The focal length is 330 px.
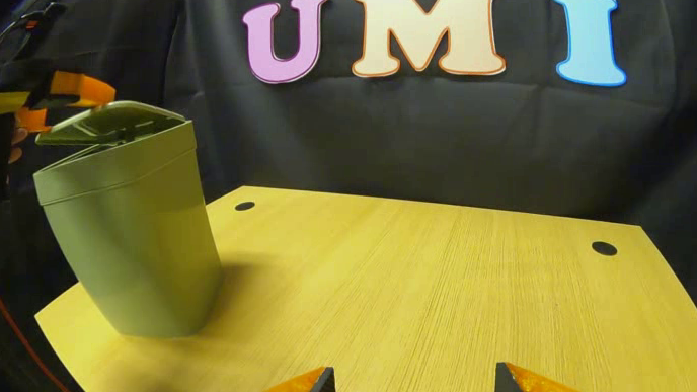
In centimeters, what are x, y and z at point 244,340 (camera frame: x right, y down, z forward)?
(-12.7, 18.0, 33.9)

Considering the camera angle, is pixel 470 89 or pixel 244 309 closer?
pixel 244 309

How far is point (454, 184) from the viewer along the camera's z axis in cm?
71.1

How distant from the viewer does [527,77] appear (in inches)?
22.30

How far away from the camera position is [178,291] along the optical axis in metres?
0.344

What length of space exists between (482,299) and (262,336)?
0.273 meters

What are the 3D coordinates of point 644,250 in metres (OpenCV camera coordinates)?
(0.533, 0.085, 0.423)

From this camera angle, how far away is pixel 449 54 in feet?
2.061

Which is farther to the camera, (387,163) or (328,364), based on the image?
(387,163)

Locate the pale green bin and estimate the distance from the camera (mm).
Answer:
[127, 253], 297 mm

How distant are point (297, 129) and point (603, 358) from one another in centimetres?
83.4

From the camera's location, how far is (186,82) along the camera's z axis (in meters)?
0.994

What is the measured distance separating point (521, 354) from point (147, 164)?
17.49 inches

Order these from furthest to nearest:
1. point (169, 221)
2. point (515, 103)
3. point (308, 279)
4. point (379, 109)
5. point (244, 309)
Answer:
1. point (379, 109)
2. point (515, 103)
3. point (308, 279)
4. point (244, 309)
5. point (169, 221)

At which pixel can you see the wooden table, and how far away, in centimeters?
(426, 293), 39.8 centimeters

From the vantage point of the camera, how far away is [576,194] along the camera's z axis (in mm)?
586

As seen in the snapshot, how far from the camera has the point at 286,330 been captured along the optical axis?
35.2cm

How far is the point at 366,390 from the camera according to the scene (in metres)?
0.256

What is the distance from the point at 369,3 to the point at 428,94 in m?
0.304
